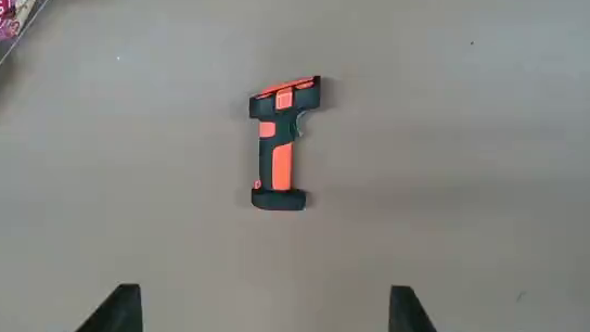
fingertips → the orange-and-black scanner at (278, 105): 40.9 centimetres
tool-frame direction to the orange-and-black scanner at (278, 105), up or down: up
